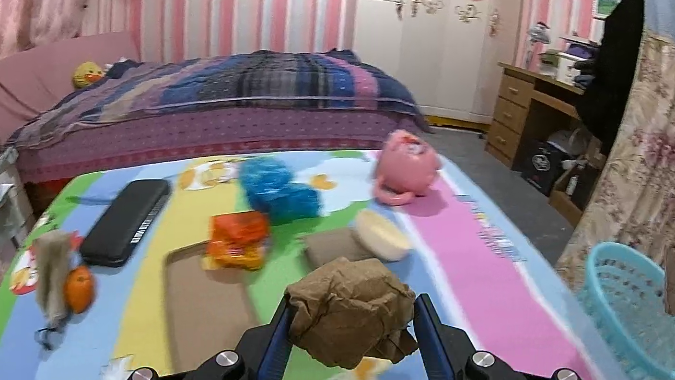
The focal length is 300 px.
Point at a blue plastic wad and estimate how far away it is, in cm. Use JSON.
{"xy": [277, 194], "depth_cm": 28.5}
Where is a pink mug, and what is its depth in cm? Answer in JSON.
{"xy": [407, 167], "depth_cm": 35.6}
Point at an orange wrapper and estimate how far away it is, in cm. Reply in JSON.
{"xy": [239, 242], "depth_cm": 26.2}
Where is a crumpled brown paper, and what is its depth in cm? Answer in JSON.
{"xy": [354, 311], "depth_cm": 10.4}
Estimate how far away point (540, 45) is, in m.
1.751
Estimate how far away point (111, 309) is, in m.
0.196
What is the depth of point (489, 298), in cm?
25.4
